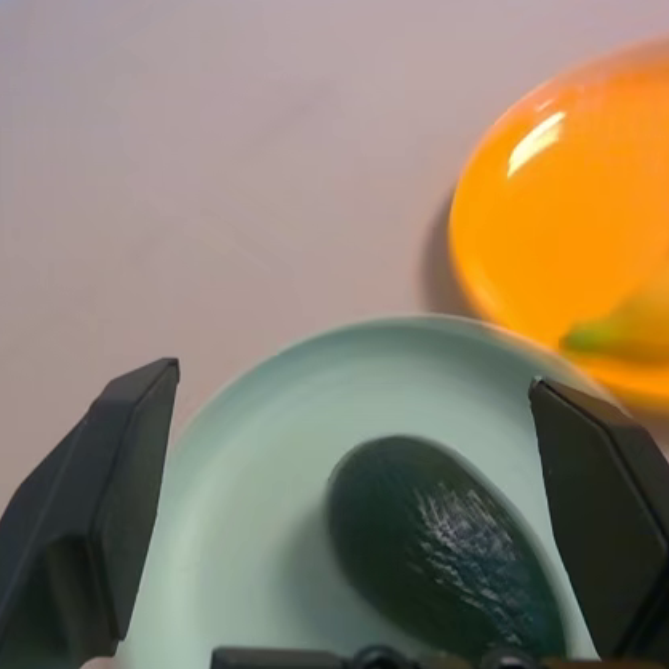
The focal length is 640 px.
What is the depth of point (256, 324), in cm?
32.5
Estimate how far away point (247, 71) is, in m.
0.444
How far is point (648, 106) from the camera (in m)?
0.299
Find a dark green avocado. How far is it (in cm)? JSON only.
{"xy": [424, 540], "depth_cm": 20.1}
